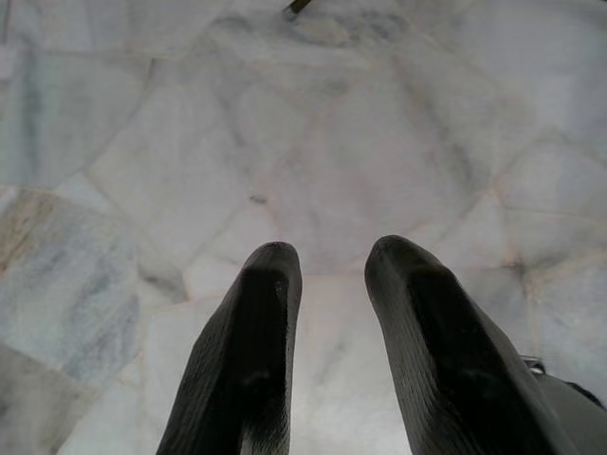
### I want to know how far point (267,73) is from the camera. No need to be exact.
78 cm

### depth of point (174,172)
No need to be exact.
78 cm

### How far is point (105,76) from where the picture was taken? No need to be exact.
83 cm

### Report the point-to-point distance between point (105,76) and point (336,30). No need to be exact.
50 cm

